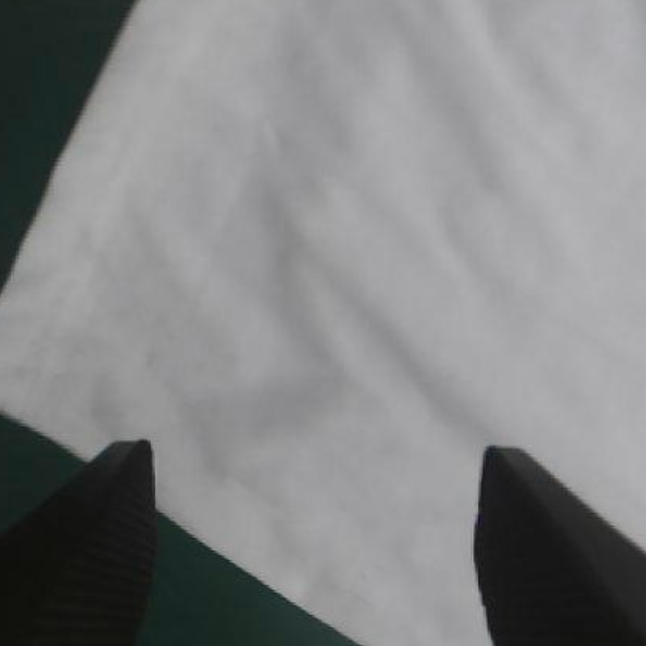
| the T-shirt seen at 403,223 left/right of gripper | Right |
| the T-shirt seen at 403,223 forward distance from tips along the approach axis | 0.12 meters |
